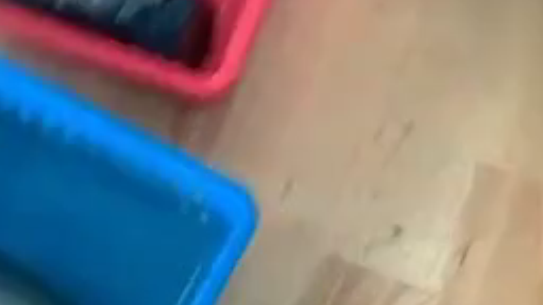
(1) Say the depth of the surface at x=378, y=185. Reply in plain English.
Solution: 23.2 cm or so.
(2) For this image, is the surface at x=107, y=272 less than 10 cm away from the camera? True or false?
Solution: false
(3) Compute the depth of the surface at x=408, y=68 in camera coordinates. Reply in plain English.
Solution: Estimated at 24.2 cm.
(4) How far back from the lens is the surface at x=115, y=204? Reply in plain English.
Solution: Depth: 23.4 cm.
(5) Estimate the distance between the camera and the surface at x=389, y=58. Reply in plain English.
Solution: About 24.3 cm from the camera.
(6) How far from the camera would you say the surface at x=266, y=119 is? Reply in plain English.
Solution: 24.0 cm, roughly.
